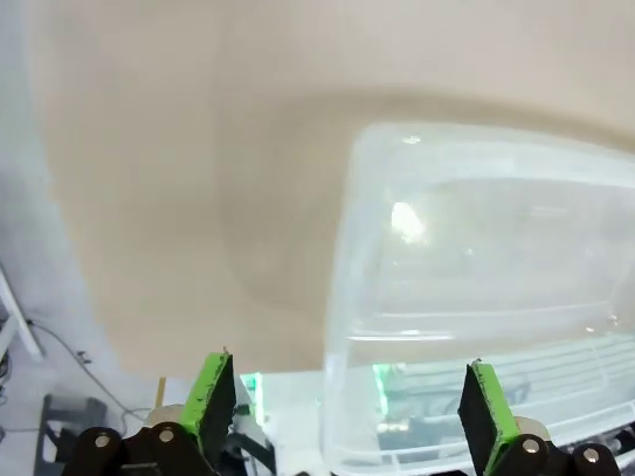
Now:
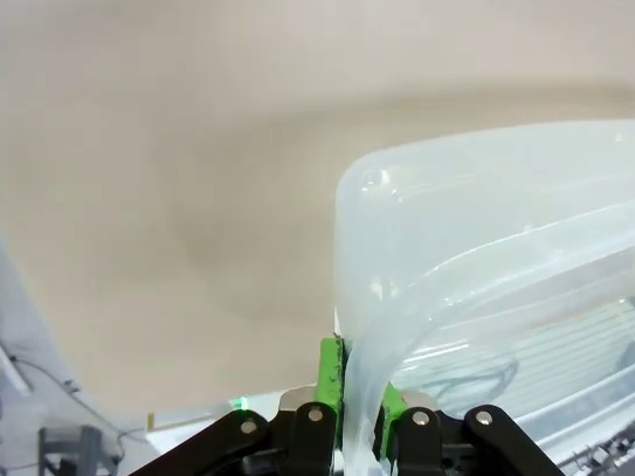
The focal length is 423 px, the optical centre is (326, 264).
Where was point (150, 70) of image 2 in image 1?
[221, 44]
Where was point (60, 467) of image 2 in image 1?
[60, 435]
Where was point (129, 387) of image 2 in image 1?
[152, 349]
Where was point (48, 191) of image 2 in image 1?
[106, 144]
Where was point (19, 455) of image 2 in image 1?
[21, 418]
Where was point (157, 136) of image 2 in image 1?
[219, 106]
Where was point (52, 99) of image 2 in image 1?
[123, 58]
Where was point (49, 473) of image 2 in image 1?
[48, 439]
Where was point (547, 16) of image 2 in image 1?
[592, 41]
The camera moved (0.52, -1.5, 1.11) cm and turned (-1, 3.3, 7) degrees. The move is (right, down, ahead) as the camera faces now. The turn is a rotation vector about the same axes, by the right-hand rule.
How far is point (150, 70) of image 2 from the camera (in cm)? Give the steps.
Same point in image 1: (221, 44)
Lens distortion: too large to triangulate
Depth ~ 16.7 cm
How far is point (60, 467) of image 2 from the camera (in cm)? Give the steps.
Same point in image 1: (60, 435)
Lens distortion: too large to triangulate
Depth ~ 159.7 cm
